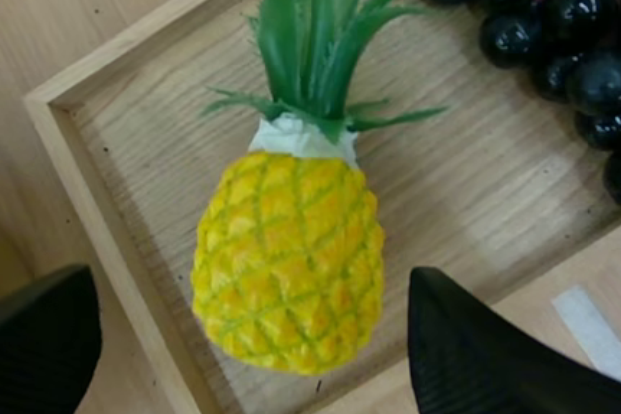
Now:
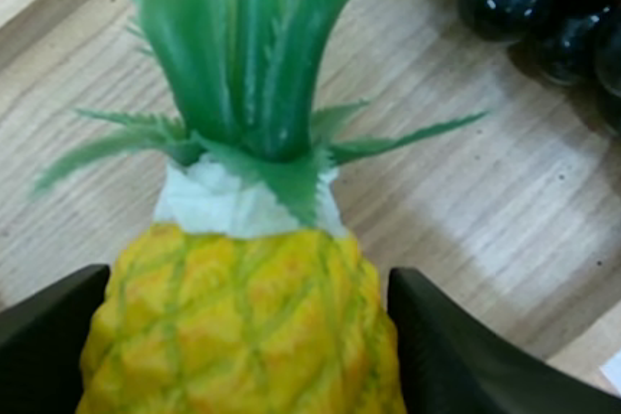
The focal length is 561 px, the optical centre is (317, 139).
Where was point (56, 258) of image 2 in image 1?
[180, 188]
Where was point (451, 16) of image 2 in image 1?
[477, 49]
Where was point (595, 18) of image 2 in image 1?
[575, 58]
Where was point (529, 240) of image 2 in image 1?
[517, 213]
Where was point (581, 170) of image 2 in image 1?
[561, 168]
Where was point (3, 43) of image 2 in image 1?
[165, 36]
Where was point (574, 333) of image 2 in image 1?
[537, 276]
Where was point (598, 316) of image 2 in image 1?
[556, 266]
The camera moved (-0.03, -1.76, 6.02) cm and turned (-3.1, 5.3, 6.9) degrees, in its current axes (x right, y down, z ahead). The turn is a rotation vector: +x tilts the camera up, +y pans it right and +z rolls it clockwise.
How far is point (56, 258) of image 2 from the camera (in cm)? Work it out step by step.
Match in image 1: (180, 188)
Lens distortion: small
With the camera's turn undone = (180, 188) rotated by (3.1, -5.3, -6.9) degrees = (130, 178)
Parallax in y = 178 - 258 = -80 px
Pixels from centre = 178 - 139 = 39 px
Depth = (focal length × move down - pixels from centre × move ahead) / parallax = (561 × (-1.76) - 39 × 6.02) / (-80) = (-987.36 - 234.78) / (-80) = -1222.14 / (-80) = 15.3 cm
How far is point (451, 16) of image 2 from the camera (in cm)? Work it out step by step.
Match in image 1: (477, 49)
Lens distortion: small
With the camera's turn undone = (477, 49) rotated by (3.1, -5.3, -6.9) degrees = (410, 4)
Parallax in x = 410 - 451 = -41 px
Pixels from centre = 410 - 317 = 93 px
Depth = (focal length × move right - pixels from centre × move ahead) / parallax = (561 × (-0.03) - 93 × 6.02) / (-41) = (-16.83 - 559.86) / (-41) = -576.69 / (-41) = 14.1 cm
